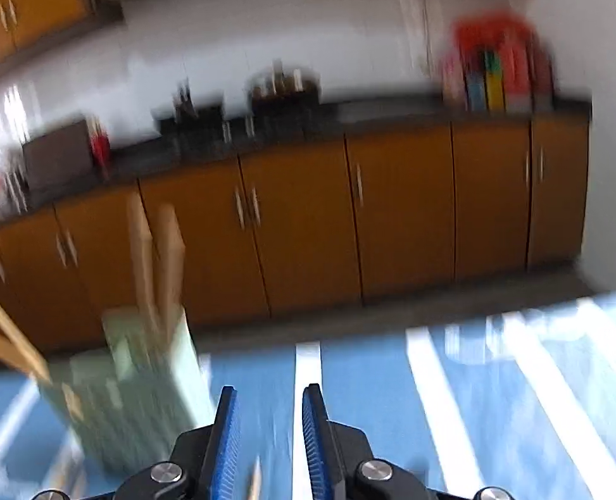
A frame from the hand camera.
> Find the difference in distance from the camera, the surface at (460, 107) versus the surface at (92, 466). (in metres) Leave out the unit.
1.32
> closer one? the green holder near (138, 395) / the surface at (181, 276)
green holder near (138, 395)
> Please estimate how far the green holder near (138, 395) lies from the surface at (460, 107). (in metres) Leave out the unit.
1.78
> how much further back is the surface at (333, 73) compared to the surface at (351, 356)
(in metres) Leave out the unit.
1.34
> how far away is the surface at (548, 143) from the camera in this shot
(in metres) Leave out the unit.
1.41
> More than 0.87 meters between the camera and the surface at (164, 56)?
Yes.
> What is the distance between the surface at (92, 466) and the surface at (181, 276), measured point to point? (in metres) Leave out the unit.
1.21
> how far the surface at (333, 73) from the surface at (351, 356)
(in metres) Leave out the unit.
1.67
